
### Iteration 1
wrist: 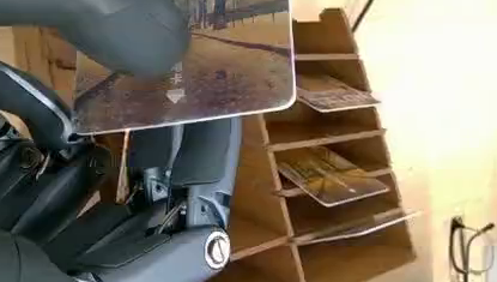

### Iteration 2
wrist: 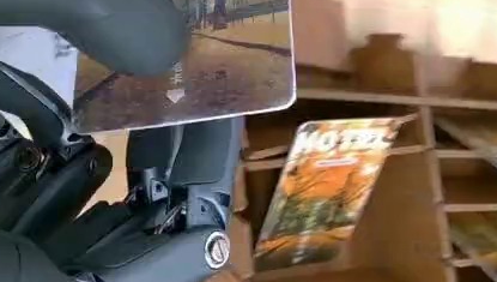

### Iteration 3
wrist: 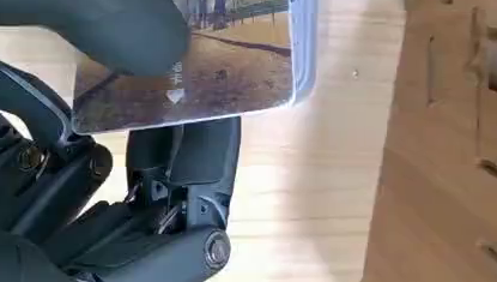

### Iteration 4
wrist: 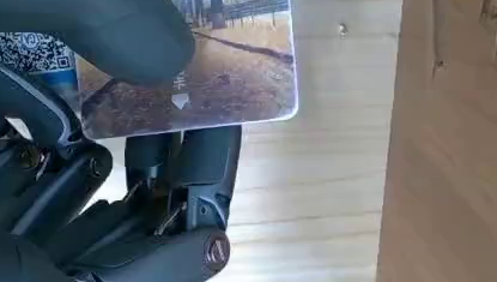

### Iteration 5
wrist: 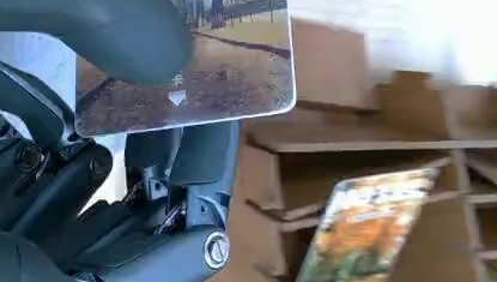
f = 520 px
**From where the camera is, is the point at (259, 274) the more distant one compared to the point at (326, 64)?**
no

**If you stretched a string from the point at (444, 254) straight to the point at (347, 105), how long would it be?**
9.3 centimeters

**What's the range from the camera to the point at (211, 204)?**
13.3 centimeters

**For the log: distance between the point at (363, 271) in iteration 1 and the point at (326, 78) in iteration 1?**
13.2 centimeters

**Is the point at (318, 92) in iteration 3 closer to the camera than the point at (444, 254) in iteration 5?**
yes

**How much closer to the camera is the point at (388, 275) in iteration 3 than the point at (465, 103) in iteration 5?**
13.9 centimeters

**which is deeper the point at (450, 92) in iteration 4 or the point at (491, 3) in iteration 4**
the point at (450, 92) in iteration 4

